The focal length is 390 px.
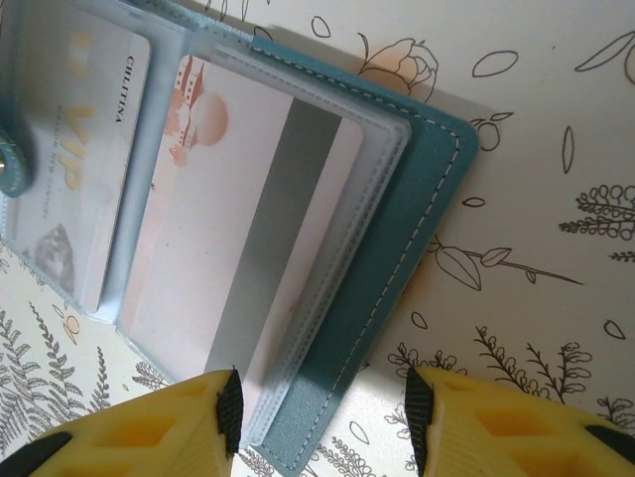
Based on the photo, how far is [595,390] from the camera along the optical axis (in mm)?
78

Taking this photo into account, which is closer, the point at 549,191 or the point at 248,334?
the point at 549,191

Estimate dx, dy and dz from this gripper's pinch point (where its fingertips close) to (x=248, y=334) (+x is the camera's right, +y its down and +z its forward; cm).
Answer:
(-2.0, -1.1, 0.6)

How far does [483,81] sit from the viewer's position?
0.077m

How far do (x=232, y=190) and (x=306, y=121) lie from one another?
0.083ft

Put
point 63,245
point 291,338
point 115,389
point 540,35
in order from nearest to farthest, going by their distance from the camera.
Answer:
point 540,35
point 291,338
point 63,245
point 115,389

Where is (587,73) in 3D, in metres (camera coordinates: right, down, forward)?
(0.049, -0.030, 0.070)

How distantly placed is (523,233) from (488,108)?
26 mm

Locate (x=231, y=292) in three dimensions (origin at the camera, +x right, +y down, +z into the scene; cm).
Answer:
(-2.3, 1.4, 10.0)

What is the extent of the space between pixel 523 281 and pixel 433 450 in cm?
3.9

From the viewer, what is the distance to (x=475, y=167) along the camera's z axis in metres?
0.081

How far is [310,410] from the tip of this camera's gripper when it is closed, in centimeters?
1.8

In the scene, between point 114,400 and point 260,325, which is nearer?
point 260,325

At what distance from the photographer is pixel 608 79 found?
69 mm

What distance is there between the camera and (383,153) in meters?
0.078

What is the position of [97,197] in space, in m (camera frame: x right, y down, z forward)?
(-0.067, -0.012, 0.115)

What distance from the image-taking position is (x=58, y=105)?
0.116m

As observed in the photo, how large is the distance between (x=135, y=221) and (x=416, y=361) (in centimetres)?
8.6

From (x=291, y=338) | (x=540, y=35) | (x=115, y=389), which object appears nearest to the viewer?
(x=540, y=35)

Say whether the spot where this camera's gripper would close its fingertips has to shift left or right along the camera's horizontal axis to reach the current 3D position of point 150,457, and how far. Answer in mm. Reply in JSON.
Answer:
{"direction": "left", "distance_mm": 26}

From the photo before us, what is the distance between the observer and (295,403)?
0.344ft

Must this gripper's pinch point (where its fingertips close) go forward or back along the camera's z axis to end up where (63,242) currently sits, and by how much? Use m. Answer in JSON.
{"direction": "forward", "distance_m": 0.033}

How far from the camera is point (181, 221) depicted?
10.4 centimetres

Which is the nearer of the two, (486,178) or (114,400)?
(486,178)

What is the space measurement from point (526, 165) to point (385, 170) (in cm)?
2.8

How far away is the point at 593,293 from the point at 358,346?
0.167 feet

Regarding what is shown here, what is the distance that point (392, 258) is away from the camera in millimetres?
87
